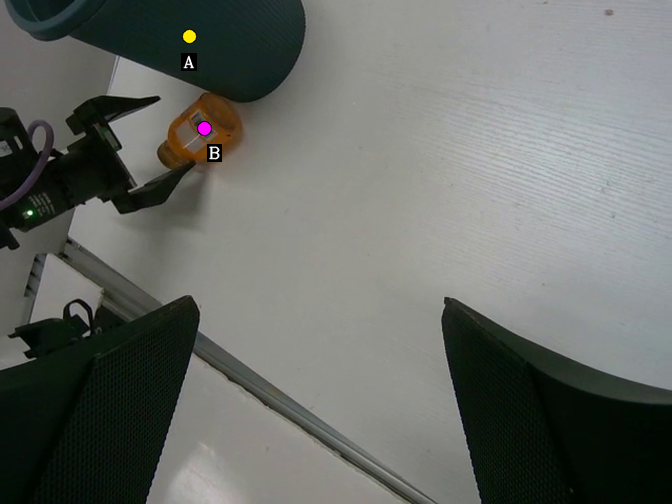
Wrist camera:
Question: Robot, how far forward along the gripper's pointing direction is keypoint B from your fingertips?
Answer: around 36.9 centimetres

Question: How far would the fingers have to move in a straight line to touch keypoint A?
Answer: around 36.6 centimetres

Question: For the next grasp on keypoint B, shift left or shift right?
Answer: left

